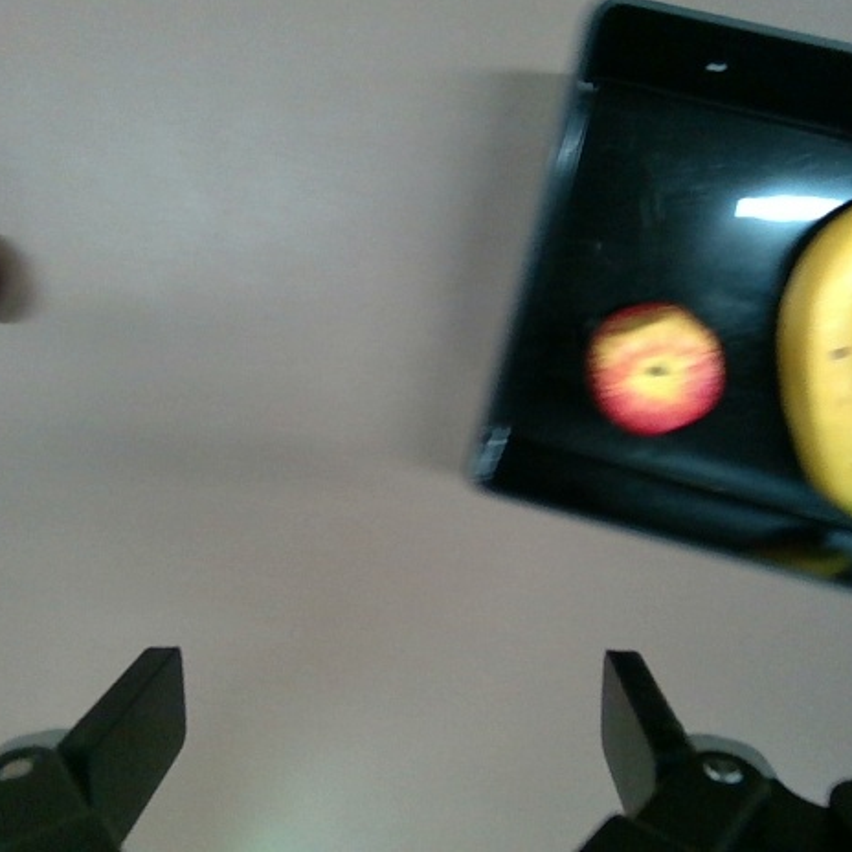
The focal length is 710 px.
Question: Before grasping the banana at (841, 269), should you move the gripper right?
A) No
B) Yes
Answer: B)

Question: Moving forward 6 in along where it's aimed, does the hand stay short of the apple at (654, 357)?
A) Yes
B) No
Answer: A)

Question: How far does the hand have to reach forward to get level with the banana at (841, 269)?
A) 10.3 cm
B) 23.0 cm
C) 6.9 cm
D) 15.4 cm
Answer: B)

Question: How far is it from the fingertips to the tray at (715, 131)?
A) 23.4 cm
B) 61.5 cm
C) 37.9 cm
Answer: C)

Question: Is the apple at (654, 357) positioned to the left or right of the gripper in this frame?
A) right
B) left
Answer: A)

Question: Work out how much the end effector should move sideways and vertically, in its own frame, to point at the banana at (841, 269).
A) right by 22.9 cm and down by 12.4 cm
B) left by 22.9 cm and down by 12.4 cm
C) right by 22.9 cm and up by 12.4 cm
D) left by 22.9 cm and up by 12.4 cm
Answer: C)

